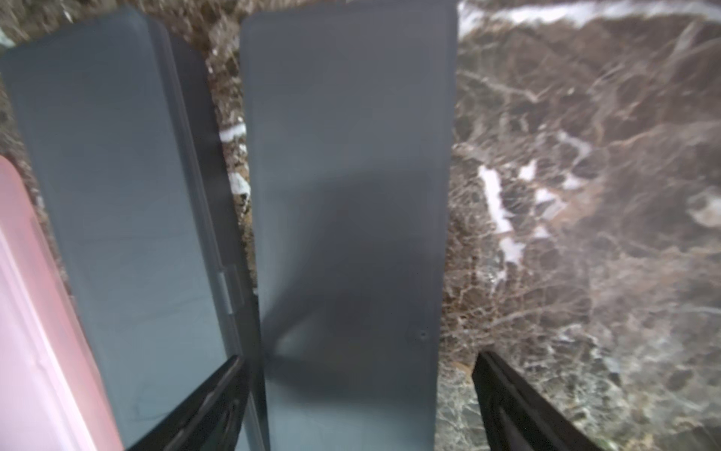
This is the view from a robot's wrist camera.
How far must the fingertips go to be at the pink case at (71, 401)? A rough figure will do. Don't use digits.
one hundred sixty-four millimetres
